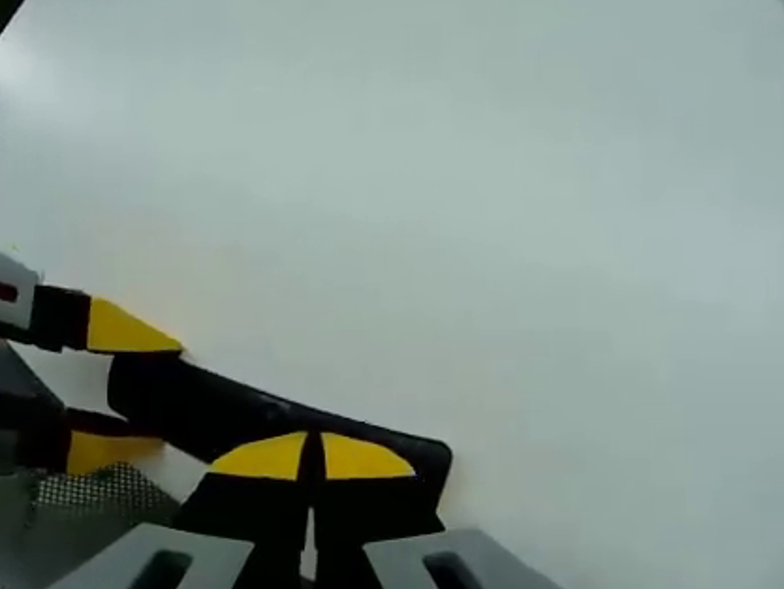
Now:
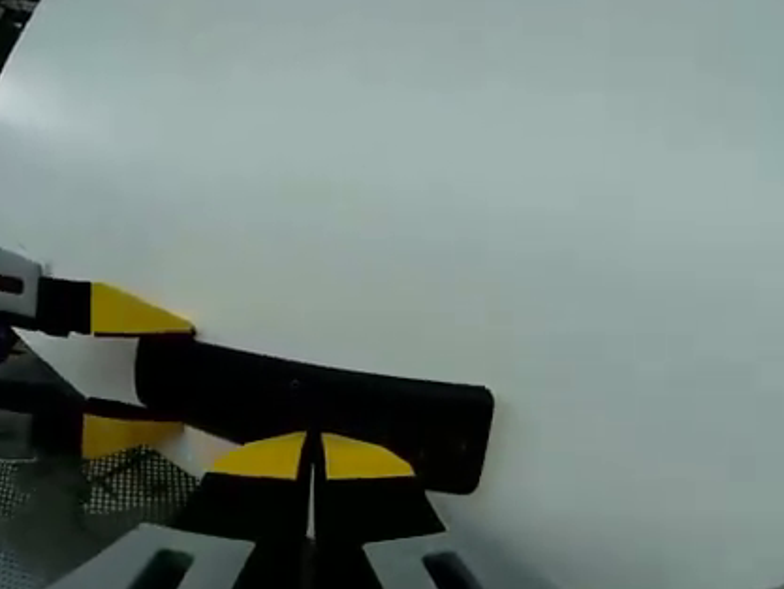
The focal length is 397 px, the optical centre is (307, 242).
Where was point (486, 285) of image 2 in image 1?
[461, 348]
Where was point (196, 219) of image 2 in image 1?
[184, 237]
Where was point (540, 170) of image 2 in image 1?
[530, 244]
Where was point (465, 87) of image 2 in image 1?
[470, 149]
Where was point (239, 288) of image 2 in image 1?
[221, 315]
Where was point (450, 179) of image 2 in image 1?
[442, 241]
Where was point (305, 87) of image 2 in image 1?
[310, 120]
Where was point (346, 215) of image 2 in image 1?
[336, 260]
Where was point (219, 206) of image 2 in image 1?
[208, 228]
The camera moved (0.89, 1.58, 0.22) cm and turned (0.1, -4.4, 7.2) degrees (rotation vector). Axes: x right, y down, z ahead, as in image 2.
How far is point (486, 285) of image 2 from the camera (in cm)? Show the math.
In image 1: (461, 348)
Lens distortion: too large to triangulate
Depth ~ 12.4 cm
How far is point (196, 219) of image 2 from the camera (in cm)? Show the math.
In image 1: (184, 237)
Lens distortion: small
Without the rotation = (184, 237) rotated by (-0.1, 4.4, -7.2) degrees = (217, 251)
Disparity in y = 251 - 219 = 32 px
Pixels from centre = 251 - 242 = 9 px
Depth = (focal length * move down - pixels from centre * move ahead) / disparity = (397 * 1.58 - 9 * 0.22) / 32 = (627.26 - 1.98) / 32 = 625.28 / 32 = 19.5 cm
